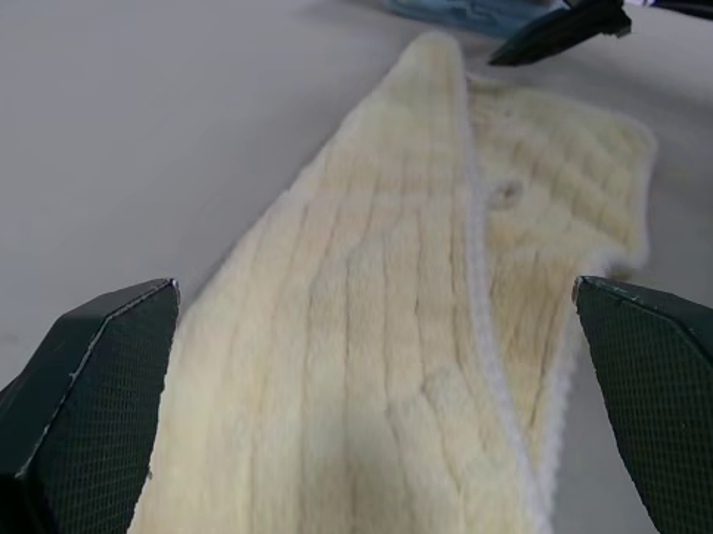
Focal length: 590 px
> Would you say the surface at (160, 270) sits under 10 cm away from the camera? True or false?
False.
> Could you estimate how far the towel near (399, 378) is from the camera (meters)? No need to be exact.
0.18 m.
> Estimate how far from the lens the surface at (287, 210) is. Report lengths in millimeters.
245 mm.
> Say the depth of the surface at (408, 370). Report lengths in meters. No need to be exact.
0.18 m.
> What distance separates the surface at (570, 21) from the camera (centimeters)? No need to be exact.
35 cm.
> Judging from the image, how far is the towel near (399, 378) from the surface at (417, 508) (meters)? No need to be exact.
0.04 m.
